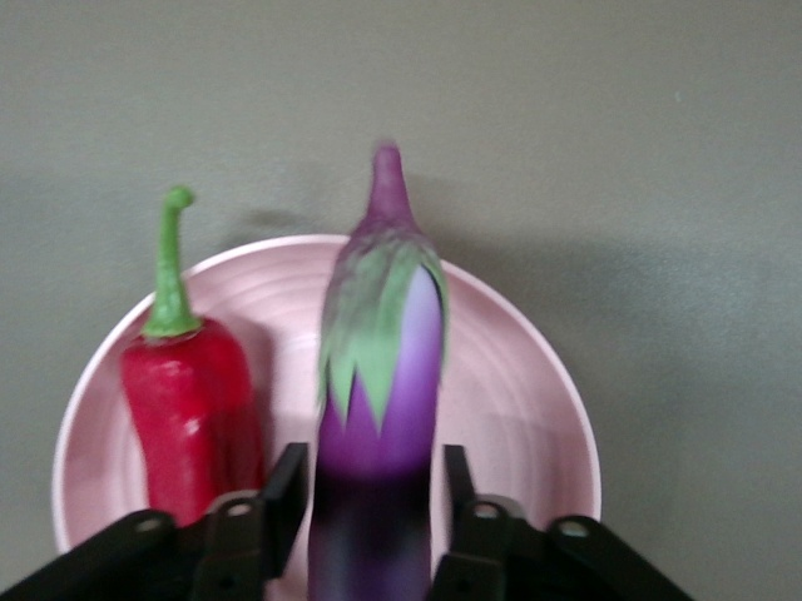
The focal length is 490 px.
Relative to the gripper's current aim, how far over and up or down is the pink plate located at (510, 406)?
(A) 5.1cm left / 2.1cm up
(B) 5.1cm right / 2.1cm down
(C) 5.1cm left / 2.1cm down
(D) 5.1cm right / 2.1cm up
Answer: D
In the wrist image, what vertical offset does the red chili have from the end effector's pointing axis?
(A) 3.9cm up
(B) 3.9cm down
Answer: A
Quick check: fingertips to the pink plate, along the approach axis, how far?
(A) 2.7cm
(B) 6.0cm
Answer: A
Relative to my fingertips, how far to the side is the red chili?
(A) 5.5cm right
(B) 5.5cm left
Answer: B
